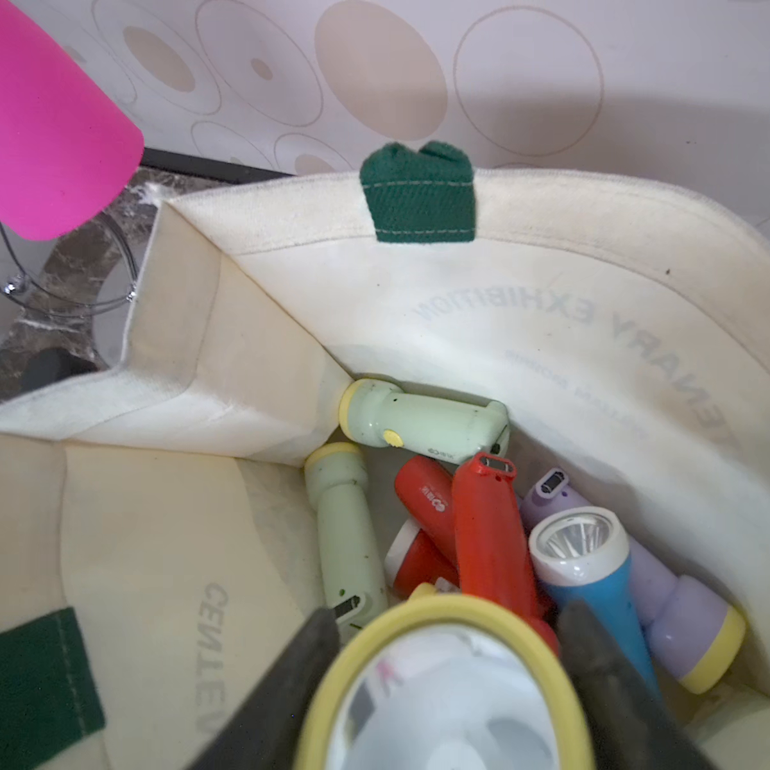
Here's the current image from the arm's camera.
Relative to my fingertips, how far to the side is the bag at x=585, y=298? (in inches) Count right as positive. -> 2.1
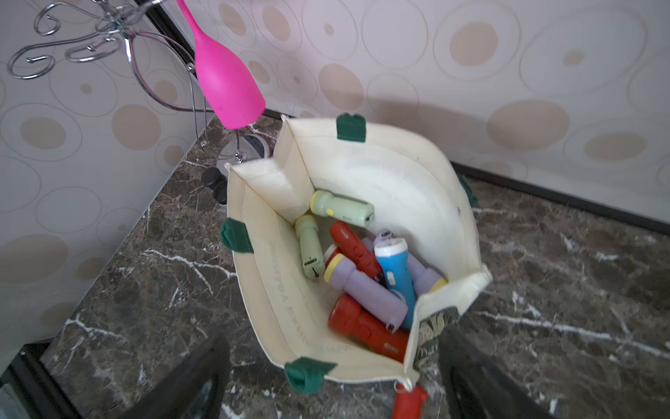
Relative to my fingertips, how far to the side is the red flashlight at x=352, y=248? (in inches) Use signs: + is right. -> 1.1
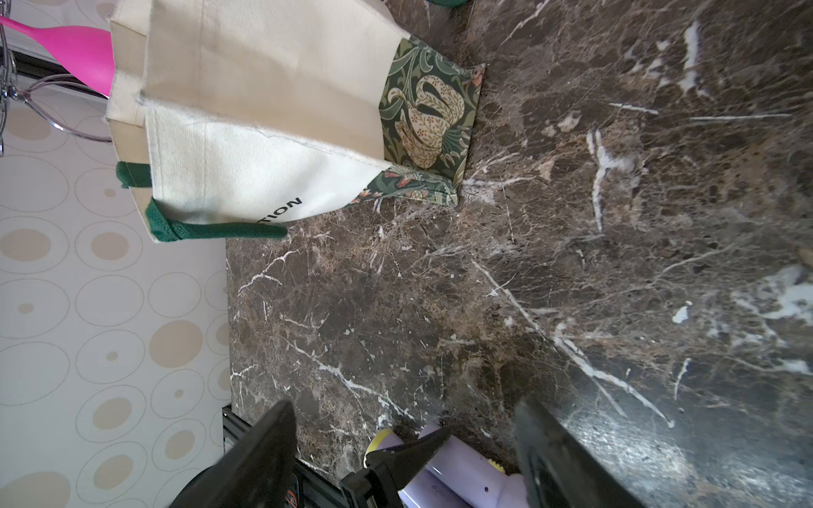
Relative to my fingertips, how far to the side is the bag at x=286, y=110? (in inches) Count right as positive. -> -3.1
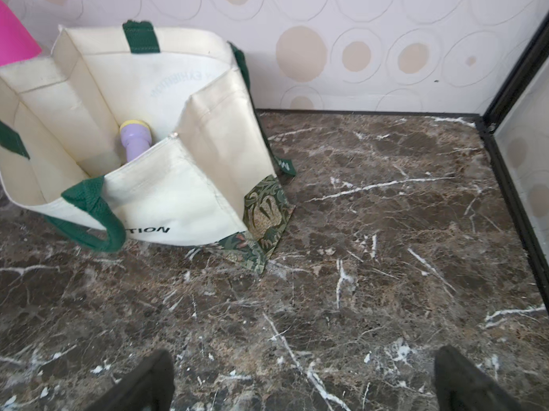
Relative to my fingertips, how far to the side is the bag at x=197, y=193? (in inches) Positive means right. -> -4.4
